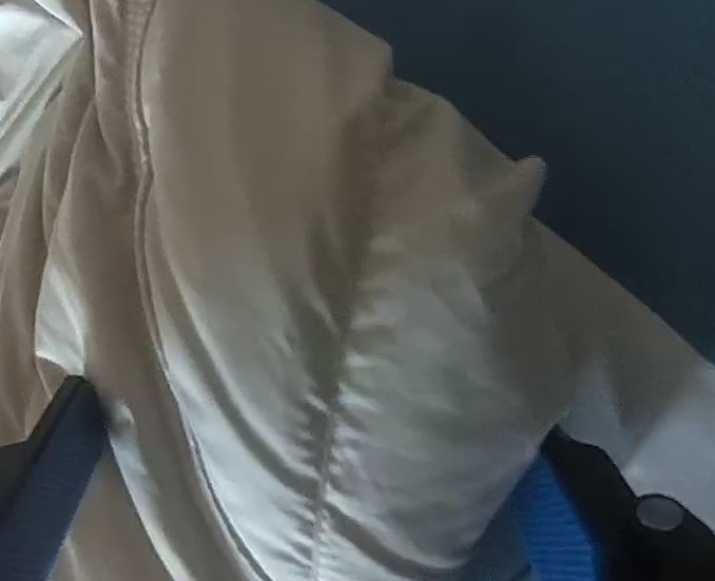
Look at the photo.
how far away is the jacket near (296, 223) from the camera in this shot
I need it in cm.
8.7 centimetres
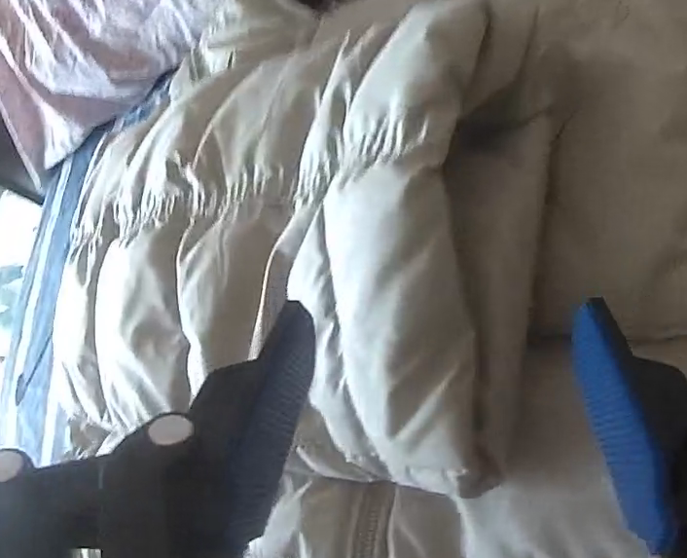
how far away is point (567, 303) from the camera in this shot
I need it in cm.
14.6 centimetres
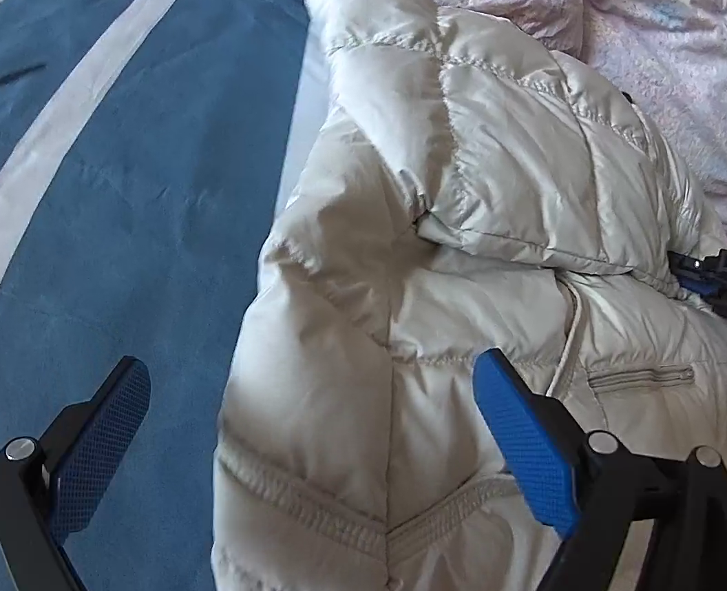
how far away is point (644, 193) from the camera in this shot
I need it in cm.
23.4 centimetres
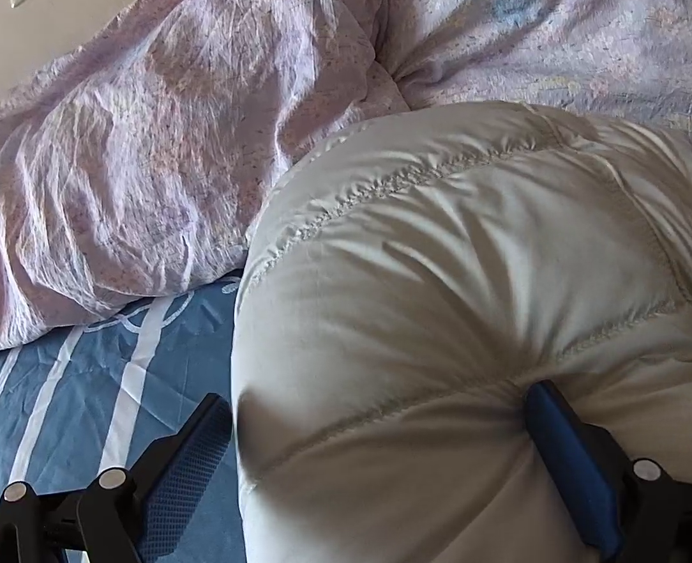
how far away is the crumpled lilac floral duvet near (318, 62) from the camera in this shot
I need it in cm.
28.1 centimetres
